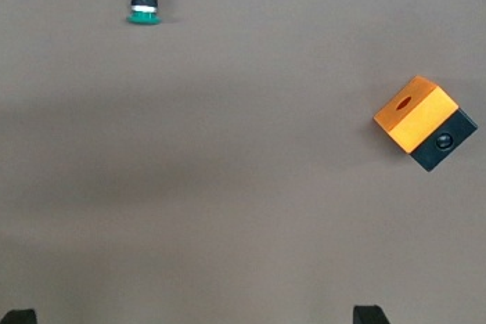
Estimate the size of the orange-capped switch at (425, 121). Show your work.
Real size ≈ 8.8 cm
Opposite edges: (398, 94), (452, 148)
Size in the image = sqrt((452 - 398)^2 + (148 - 94)^2) = 76 px
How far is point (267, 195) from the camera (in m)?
0.672
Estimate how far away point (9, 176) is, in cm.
67.7
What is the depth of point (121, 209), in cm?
68.4
